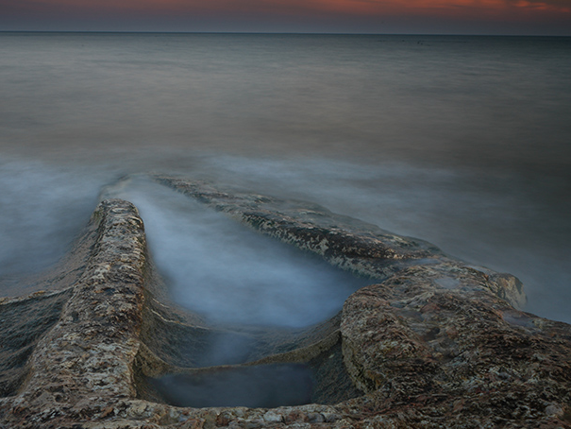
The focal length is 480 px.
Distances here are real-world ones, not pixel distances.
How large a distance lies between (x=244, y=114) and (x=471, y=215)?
842 cm

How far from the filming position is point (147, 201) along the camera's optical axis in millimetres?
6019

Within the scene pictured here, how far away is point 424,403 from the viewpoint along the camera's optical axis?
6.79 ft

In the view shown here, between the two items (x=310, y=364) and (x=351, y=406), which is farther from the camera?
(x=310, y=364)

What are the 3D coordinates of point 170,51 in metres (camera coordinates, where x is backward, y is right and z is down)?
(-50.65, -12.30, -17.33)

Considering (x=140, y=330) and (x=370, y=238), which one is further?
(x=370, y=238)

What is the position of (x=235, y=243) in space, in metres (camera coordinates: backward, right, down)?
(-4.94, -0.52, 0.30)

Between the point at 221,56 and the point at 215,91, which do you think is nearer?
the point at 215,91

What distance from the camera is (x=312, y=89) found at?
19.8 meters

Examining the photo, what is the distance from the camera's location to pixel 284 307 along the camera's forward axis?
3919 mm

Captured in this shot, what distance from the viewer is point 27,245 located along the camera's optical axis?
503 centimetres

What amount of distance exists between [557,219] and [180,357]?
580cm

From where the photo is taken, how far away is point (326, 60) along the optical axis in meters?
40.0

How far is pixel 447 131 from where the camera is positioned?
1220cm

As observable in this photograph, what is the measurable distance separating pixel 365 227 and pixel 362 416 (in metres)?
3.74

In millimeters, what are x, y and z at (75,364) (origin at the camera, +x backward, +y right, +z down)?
(-2178, -987, 705)

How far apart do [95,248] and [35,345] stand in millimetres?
1275

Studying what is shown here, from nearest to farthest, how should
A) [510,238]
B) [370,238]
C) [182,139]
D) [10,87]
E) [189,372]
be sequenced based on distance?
1. [189,372]
2. [370,238]
3. [510,238]
4. [182,139]
5. [10,87]

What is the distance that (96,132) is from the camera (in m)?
10.9

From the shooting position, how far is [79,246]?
14.7 ft

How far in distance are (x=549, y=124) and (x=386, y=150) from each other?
558 centimetres

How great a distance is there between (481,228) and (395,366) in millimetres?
4625

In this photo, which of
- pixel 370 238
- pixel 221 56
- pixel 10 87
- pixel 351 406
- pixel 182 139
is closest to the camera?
pixel 351 406
